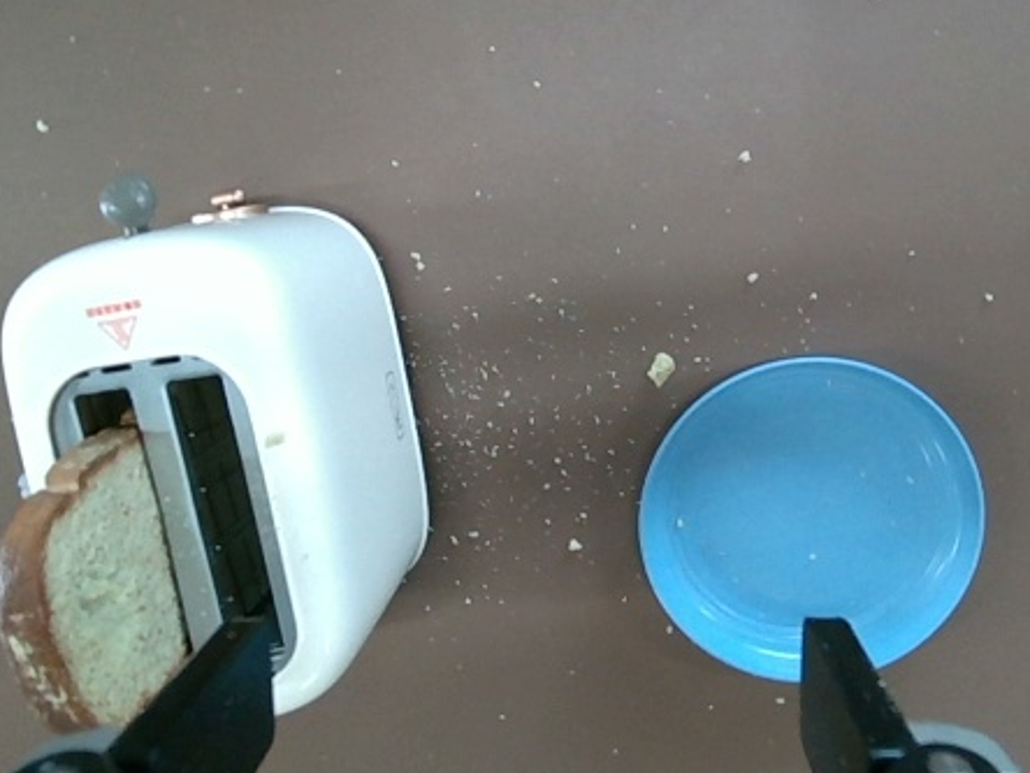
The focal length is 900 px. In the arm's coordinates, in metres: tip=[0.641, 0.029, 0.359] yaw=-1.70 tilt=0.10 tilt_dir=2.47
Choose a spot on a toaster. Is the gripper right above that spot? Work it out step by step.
Toaster: at (235, 328)
Going straight down, the gripper lands at: (612, 294)
Error right in the picture ≈ -0.150 m
Error up in the picture ≈ 0.016 m (measured in the arm's xy plane; from this camera angle, the point appears below the landing spot)
Picture right, in the arm's axes = (cos(yaw), sin(yaw)) = (cos(-1.70), sin(-1.70)) = (-0.129, -0.992)
Picture up, in the arm's axes = (-sin(yaw), cos(yaw)) = (0.992, -0.129)
Move = error right · picture right + error up · picture up = -0.150 · (-0.129, -0.992) + 0.016 · (0.992, -0.129) = (0.035, 0.147) m
New position = tip + move = (0.641, 0.029) + (0.035, 0.147) = (0.676, 0.176) m
Length of the move = √(0.035² + 0.147²) = 0.151 m
Lined up (within 0.02 m)? 0.151 ≥ 0.02, so no
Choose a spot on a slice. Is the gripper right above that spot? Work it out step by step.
Slice: at (91, 630)
Going straight down, the gripper lands at: (612, 294)
Error right in the picture ≈ -0.191 m
Error up in the picture ≈ -0.089 m
Picture right, in the arm's axes = (cos(yaw), sin(yaw)) = (cos(-1.70), sin(-1.70)) = (-0.129, -0.992)
Picture up, in the arm's axes = (-sin(yaw), cos(yaw)) = (0.992, -0.129)
Move = error right · picture right + error up · picture up = -0.191 · (-0.129, -0.992) + (-0.089) · (0.992, -0.129) = (-0.064, 0.201) m
New position = tip + move = (0.641, 0.029) + (-0.064, 0.201) = (0.577, 0.230) m
Length of the move = √((-0.064)² + 0.201²) = 0.211 m
Lined up (within 0.02 m)? 0.211 ≥ 0.02, so no
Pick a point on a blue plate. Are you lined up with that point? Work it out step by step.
Blue plate: at (813, 490)
Going straight down, the gripper lands at: (612, 294)
Error right in the picture ≈ 0.118 m
Error up in the picture ≈ -0.119 m
Picture right, in the arm's axes = (cos(yaw), sin(yaw)) = (cos(-1.70), sin(-1.70)) = (-0.129, -0.992)
Picture up, in the arm's axes = (-sin(yaw), cos(yaw)) = (0.992, -0.129)
Move = error right · picture right + error up · picture up = 0.118 · (-0.129, -0.992) + (-0.119) · (0.992, -0.129) = (-0.133, -0.102) m
New position = tip + move = (0.641, 0.029) + (-0.133, -0.102) = (0.508, -0.073) m
Length of the move = √((-0.133)² + (-0.102)²) = 0.168 m
Lined up (within 0.02 m)? 0.168 ≥ 0.02, so no
